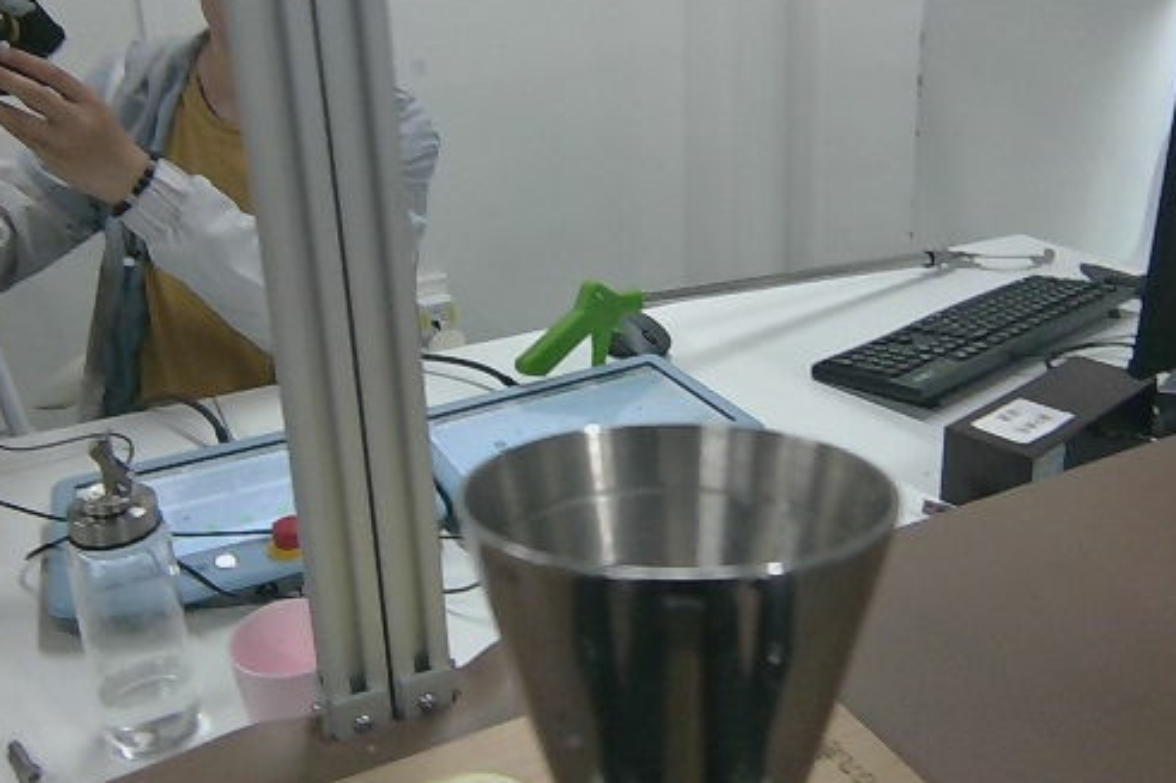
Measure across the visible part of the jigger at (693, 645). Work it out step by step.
Actual size ≈ 4.6 cm
Edges: (506, 645), (851, 645)
Apparent size = 851 - 506 = 345 px
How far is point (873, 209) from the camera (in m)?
2.45
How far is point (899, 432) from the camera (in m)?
1.08
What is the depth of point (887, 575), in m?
0.67
